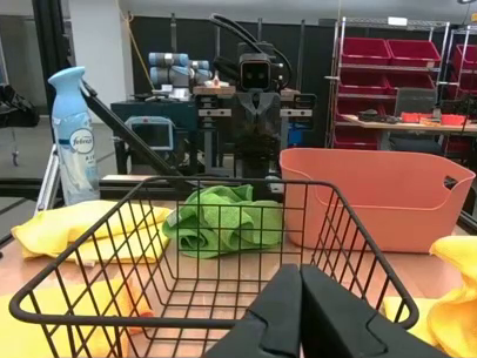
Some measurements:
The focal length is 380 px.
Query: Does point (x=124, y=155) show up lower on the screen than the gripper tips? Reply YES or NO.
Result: NO
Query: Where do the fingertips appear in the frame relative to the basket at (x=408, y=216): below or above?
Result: Below
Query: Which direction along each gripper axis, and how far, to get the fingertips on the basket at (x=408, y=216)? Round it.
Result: Right 18 cm; down 13 cm; forward 38 cm
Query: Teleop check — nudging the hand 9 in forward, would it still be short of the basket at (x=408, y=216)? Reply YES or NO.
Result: YES
